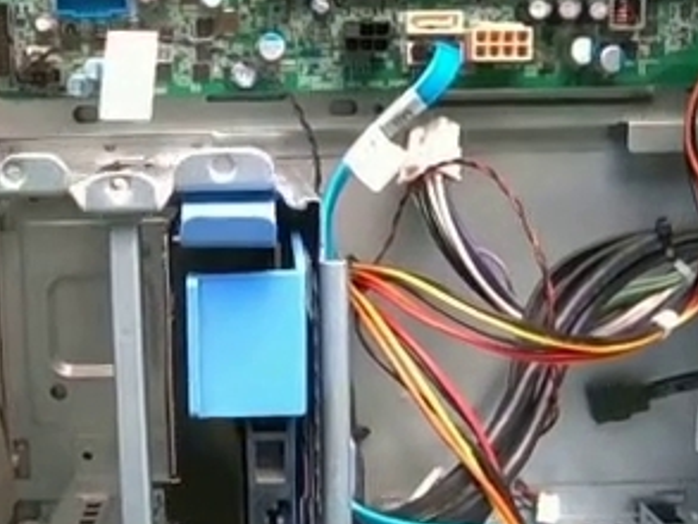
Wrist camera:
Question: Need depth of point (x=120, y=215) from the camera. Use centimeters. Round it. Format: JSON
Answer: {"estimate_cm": 16}

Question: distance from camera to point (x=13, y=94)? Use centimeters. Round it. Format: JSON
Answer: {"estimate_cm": 29}

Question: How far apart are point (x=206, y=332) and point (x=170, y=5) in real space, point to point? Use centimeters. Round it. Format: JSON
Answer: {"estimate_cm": 16}

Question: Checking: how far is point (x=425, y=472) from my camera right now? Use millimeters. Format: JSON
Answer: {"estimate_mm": 341}

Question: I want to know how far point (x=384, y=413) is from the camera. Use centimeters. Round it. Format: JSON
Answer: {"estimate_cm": 34}

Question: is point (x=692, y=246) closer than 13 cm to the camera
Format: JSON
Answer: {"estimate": false}

